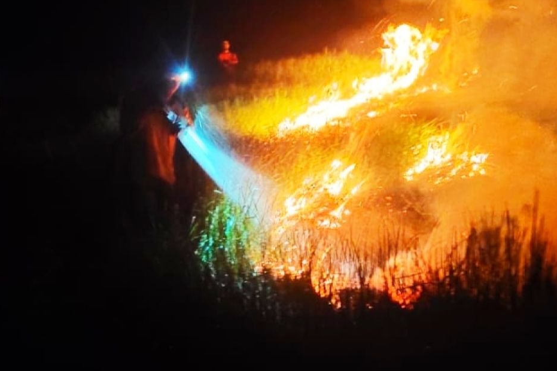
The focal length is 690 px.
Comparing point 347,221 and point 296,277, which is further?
point 347,221

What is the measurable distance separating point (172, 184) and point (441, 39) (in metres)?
4.65

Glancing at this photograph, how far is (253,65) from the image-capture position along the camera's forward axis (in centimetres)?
1796

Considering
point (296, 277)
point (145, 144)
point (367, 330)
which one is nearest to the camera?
point (367, 330)

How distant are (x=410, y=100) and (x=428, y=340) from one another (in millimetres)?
5091

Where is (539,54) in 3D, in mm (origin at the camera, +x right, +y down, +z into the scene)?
(3365, -1686, 8979)

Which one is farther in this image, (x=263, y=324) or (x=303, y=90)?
(x=303, y=90)

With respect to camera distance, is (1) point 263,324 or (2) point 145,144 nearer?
(1) point 263,324

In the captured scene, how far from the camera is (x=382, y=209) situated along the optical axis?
6.97 metres

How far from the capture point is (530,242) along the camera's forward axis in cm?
492

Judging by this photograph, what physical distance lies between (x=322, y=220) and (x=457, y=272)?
207cm

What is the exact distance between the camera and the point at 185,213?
21.9ft

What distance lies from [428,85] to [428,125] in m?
1.29

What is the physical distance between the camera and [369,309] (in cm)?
448

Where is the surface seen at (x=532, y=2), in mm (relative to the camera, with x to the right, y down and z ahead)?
(3288, -2374, 9001)

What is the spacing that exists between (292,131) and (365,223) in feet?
8.53

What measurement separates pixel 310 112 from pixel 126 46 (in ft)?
55.5

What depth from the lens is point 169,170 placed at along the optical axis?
269 inches

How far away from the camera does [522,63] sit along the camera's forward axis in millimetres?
9028

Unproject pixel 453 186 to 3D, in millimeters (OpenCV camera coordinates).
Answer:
(1791, 8, 7147)

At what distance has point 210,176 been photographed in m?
7.74

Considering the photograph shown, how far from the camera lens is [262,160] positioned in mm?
8354

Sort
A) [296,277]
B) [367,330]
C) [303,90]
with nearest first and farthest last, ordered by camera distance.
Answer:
[367,330] < [296,277] < [303,90]
